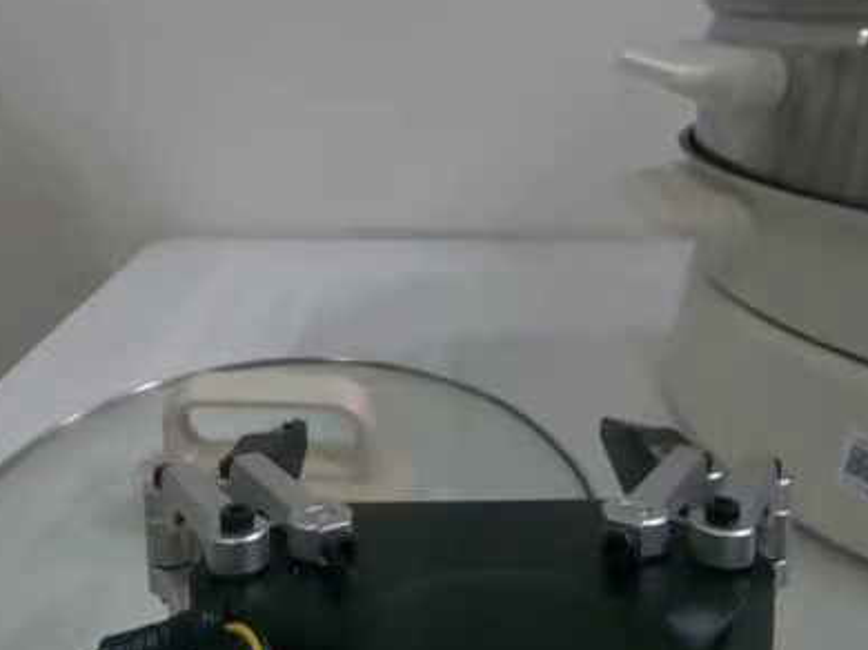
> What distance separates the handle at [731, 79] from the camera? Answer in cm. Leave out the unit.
28.4
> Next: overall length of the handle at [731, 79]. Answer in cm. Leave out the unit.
6.9
